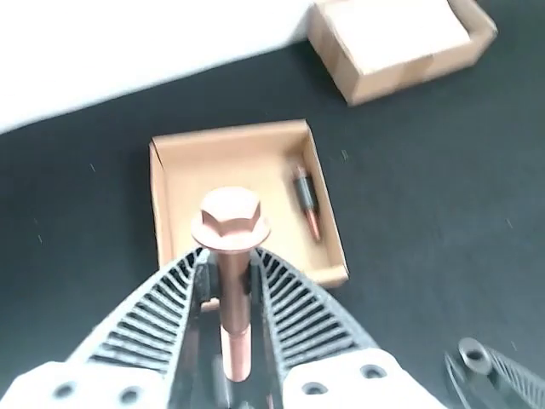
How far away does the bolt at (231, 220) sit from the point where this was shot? 107 mm
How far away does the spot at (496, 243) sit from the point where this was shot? 438 mm
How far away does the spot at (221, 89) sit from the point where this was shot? 506 mm
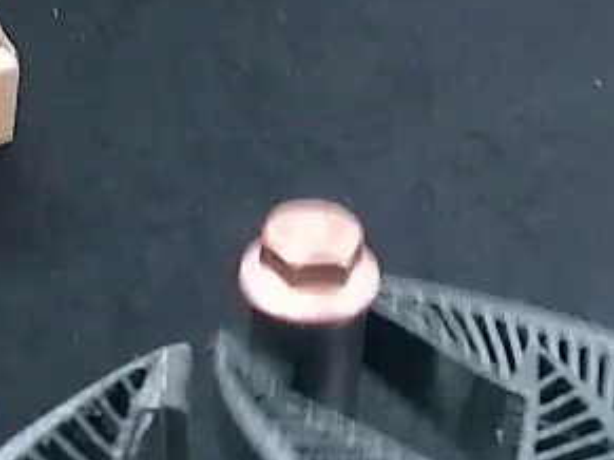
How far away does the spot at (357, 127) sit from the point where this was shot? 313 mm
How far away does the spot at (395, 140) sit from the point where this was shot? 317 mm
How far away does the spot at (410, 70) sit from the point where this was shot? 329 mm
